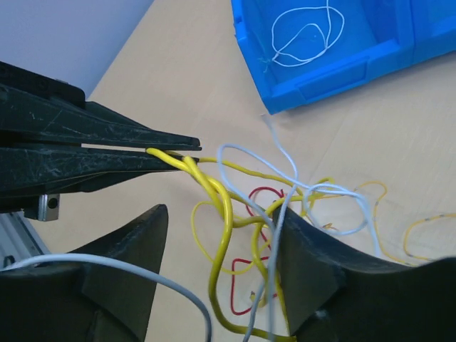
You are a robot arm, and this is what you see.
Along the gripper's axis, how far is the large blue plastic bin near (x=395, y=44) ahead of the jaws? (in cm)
In the pointing direction, the distance still to close between the jaws and the large blue plastic bin near (x=395, y=44) is 17.9 centimeters.
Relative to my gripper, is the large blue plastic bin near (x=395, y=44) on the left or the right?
Relative to my fingers, the large blue plastic bin near (x=395, y=44) is on my right.
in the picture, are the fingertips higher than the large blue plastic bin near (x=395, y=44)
No.
